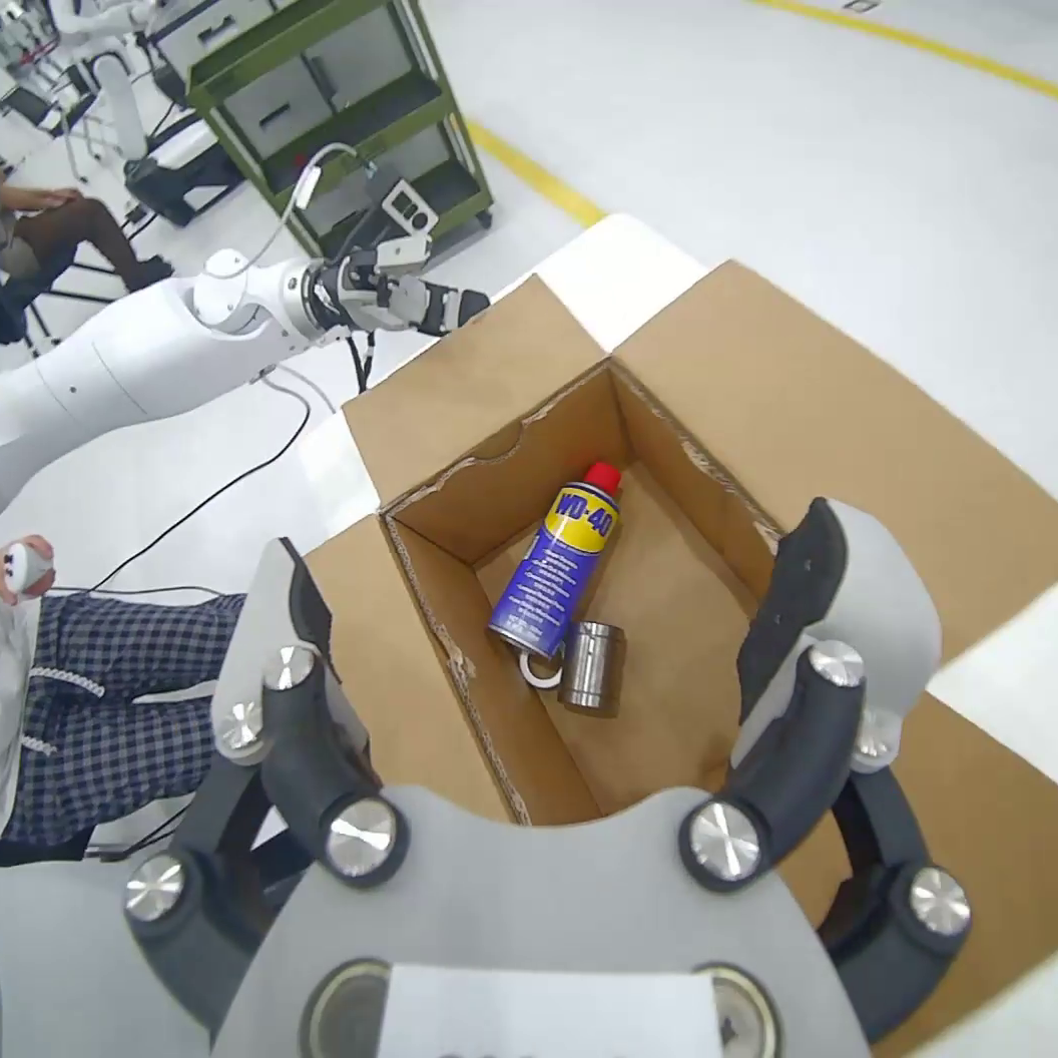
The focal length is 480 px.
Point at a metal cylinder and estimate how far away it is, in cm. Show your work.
Location: (595, 648)
Edge pixels: (586, 715), (597, 622)
Size in pixels = √((597 − 586)² + (715 − 622)²) = 94 px
True size ≈ 7.7 cm
Distance from the camera = focal length × true size / size in pixels = 480 × 7.7 / 94 = 39.3 cm
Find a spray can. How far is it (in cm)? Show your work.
Location: (533, 615)
Edge pixels: (518, 647), (609, 465)
Size in pixels = √((609 − 518)² + (647 − 465)²) = 203 px
True size ≈ 19.2 cm
Distance from the camera = focal length × true size / size in pixels = 480 × 19.2 / 203 = 45.4 cm
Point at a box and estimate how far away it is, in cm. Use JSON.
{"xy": [737, 409], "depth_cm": 32.4}
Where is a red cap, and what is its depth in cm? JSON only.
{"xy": [604, 475], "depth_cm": 47.1}
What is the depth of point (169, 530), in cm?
151.3
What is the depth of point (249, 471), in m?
1.530
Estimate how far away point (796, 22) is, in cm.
190.3
